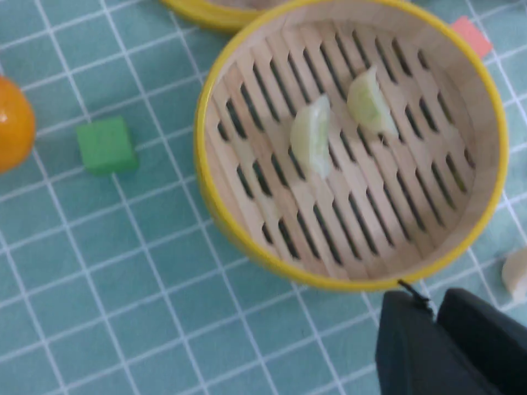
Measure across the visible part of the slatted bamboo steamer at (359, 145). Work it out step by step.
Real size ≈ 21.4 cm
Edges: (194, 145), (508, 145)
Size in pixels = 508 − 194 = 314 px
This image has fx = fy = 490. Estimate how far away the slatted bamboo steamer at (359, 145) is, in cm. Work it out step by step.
Depth = focal length × real size / size in pixels = 490 × 21.4 / 314 = 33.4 cm
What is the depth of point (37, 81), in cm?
38.3
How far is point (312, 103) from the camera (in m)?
0.361
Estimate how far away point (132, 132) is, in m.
0.384
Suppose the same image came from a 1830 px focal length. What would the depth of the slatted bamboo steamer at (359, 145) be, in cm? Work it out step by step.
Depth = focal length × real size / size in pixels = 1830 × 21.4 / 314 = 124.7 cm
